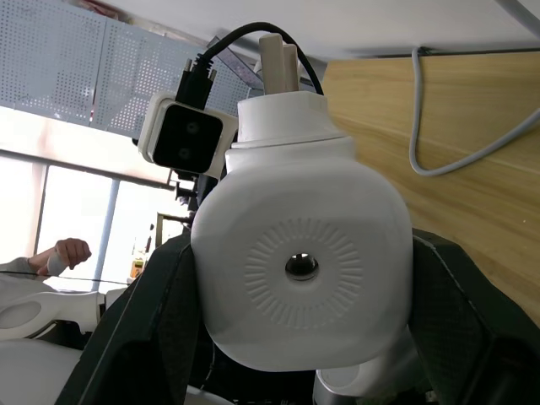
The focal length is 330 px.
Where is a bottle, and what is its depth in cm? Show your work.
Position in the image: (302, 235)
Edge pixels: (291, 92), (310, 369)
Size in pixels = sqrt((310 - 291)^2 + (369 - 92)^2) = 278 px
Real size ≈ 7.3 cm
Distance = focal length * real size / size in pixels = 330 * 7.3 / 278 = 8.7 cm
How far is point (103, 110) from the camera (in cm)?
137.6
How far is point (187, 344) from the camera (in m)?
0.08
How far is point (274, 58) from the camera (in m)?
0.09
